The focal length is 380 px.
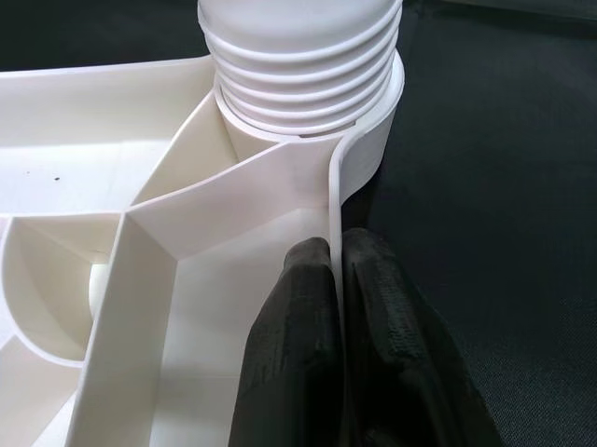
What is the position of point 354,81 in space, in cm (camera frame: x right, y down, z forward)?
(1.4, -3.7, 10.0)

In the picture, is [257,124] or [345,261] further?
[257,124]

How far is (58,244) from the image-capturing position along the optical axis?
5.48 inches

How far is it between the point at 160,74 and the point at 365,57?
0.09m

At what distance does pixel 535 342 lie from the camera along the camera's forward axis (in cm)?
11.9

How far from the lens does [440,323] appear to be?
0.07 metres

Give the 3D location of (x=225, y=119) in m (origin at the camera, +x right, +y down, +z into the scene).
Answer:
(-0.026, -0.034, 0.127)

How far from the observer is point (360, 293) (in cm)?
6.9

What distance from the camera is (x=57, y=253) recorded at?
0.14 m

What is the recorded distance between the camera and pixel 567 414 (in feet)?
0.35

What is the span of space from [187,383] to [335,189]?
3.19 inches

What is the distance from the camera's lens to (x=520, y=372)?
11.5 cm

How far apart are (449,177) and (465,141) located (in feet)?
0.07

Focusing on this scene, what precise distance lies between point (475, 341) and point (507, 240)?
4.1 centimetres

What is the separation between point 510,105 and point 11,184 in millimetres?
239

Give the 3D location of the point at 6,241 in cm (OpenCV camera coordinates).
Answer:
(-9.7, 0.6, 12.5)

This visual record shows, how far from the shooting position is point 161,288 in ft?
0.45

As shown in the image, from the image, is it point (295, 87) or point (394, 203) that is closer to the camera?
point (295, 87)

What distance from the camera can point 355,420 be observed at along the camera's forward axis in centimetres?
7.0

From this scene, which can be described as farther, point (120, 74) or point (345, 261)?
point (120, 74)

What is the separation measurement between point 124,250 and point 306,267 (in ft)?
0.24
